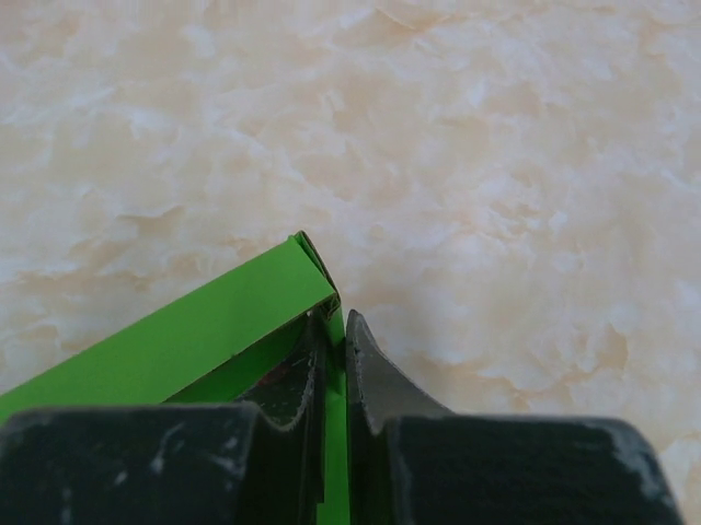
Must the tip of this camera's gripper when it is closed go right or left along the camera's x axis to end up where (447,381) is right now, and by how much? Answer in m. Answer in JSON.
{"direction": "right", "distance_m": 0.045}

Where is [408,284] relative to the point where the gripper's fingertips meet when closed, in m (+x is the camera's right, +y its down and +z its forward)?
(0.030, -0.012, 0.044)

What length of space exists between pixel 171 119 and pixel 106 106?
0.032m

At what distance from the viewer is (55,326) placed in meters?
0.172

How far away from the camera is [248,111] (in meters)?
0.216

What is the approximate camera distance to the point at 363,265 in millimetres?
194

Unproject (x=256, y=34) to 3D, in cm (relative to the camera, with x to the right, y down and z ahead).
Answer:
(-5.1, -12.7, 23.3)

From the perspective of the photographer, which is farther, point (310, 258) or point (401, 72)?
point (401, 72)

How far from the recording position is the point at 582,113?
0.238m

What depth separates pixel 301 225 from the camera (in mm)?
197

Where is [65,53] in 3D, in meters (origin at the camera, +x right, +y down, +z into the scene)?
(-0.146, -0.109, 0.216)

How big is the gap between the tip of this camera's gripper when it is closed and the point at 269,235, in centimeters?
6.5

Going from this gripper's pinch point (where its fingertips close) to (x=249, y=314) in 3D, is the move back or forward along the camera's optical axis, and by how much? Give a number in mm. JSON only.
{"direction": "back", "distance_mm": 48}

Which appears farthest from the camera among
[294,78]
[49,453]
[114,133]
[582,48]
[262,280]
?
[582,48]

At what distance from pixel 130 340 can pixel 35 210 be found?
13.2cm

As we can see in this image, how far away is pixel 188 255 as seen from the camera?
7.38 inches

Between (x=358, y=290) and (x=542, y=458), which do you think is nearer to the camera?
(x=542, y=458)

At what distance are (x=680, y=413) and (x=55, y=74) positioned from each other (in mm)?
334

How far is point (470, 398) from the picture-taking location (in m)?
0.179

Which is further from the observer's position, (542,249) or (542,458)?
(542,249)

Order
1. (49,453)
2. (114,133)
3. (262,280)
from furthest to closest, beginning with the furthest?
(114,133), (262,280), (49,453)

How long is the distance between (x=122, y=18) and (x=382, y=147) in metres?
0.157

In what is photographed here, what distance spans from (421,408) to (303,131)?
0.565 ft

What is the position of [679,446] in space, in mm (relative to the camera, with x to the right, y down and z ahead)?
(140, 77, 181)

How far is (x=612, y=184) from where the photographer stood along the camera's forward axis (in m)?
0.224

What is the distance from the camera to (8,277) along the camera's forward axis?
0.176m

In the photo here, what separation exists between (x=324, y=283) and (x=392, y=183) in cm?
11.8
